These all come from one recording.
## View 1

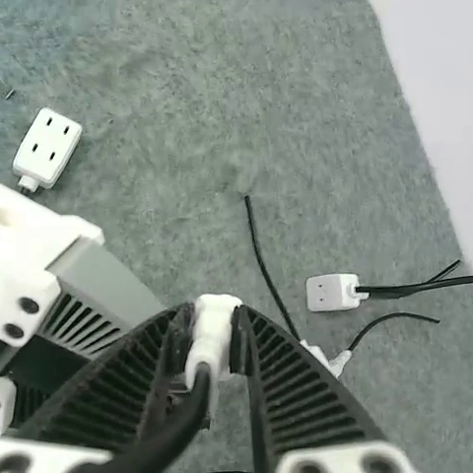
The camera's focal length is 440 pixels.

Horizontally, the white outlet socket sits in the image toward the left.
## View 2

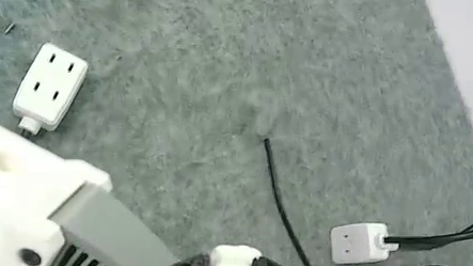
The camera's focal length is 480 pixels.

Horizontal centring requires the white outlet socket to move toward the right.
